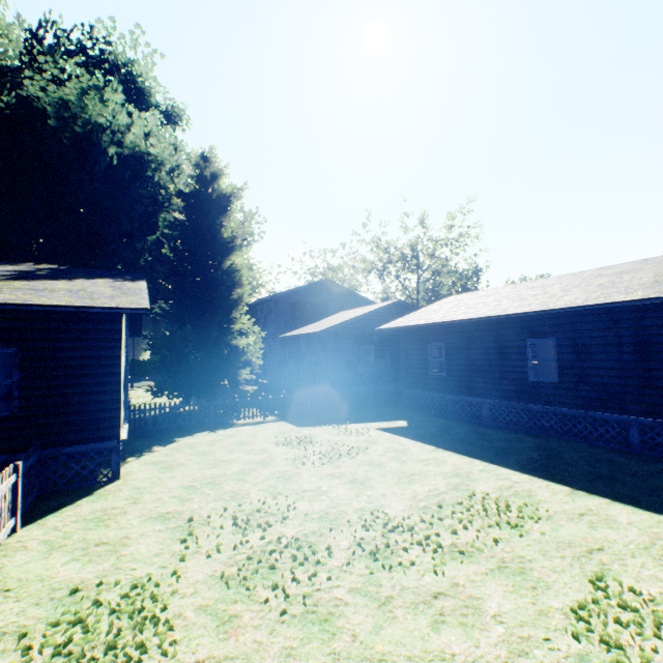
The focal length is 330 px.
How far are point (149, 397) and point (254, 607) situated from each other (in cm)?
2621

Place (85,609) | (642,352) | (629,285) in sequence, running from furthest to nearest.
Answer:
(629,285)
(642,352)
(85,609)

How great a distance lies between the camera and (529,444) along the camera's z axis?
11.1 metres

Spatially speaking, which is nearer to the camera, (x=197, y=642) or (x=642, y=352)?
(x=197, y=642)

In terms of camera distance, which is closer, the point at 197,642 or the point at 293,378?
the point at 197,642

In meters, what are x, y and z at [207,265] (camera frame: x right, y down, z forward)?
(-7.01, -3.72, 18.77)

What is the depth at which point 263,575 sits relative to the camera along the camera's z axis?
4805mm

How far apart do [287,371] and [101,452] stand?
18.0 m

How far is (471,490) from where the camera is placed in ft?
25.1

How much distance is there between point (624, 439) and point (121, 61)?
133 feet

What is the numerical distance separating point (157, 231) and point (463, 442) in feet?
78.0

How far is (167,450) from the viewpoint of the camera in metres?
11.6

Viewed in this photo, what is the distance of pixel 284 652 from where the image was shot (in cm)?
364

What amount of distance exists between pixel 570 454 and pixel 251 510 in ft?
31.0

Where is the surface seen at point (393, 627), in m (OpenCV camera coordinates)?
(0.73, 3.51, 3.93)

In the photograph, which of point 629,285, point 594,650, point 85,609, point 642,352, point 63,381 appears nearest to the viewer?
point 594,650

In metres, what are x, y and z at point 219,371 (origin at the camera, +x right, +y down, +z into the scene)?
(-6.32, 2.24, 18.62)

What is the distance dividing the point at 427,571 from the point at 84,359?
9.09 m

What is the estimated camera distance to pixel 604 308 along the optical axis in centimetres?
1065

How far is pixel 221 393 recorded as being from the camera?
1928 centimetres

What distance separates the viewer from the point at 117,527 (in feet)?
20.9

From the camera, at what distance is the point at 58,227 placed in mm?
18500

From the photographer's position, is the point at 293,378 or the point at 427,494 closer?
the point at 427,494
